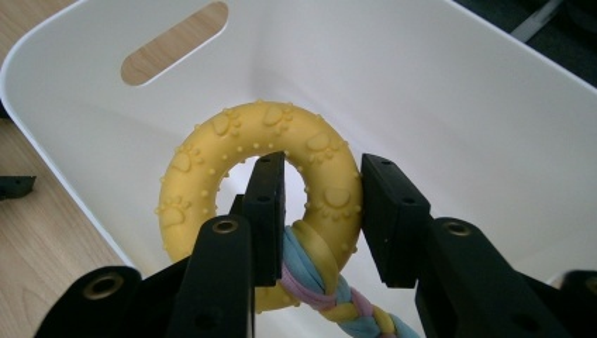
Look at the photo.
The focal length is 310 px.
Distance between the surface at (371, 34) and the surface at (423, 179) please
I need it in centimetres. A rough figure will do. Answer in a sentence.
The surface at (371, 34) and the surface at (423, 179) are 12 cm apart.

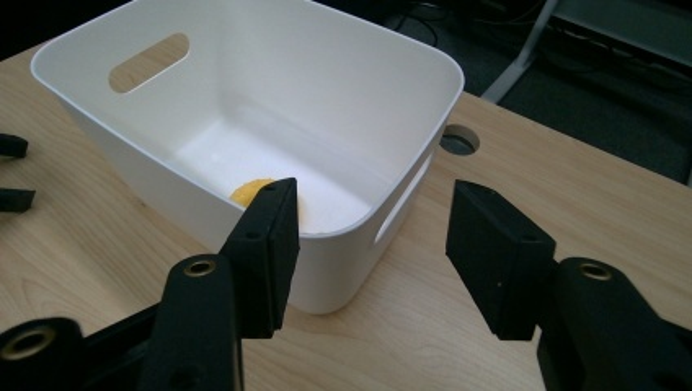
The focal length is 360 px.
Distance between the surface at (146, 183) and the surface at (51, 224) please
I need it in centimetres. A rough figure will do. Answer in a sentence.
The surface at (146, 183) and the surface at (51, 224) are 15 cm apart.

